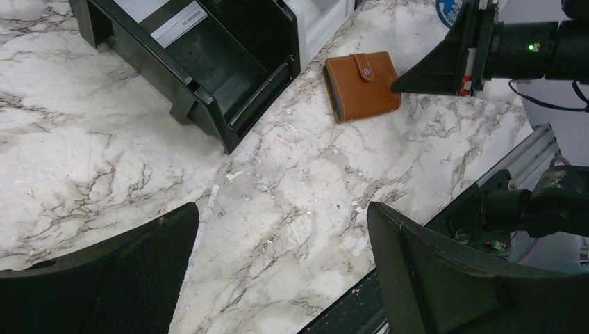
**Question:** If a tag for the gripper must sit beside it facing the wallet, should it go on the gripper's left or right side?
**Answer:** Right.

**Question:** Quick one, camera's view: which side of the wallet is closer to the gripper, left or right?
**Answer:** Left.

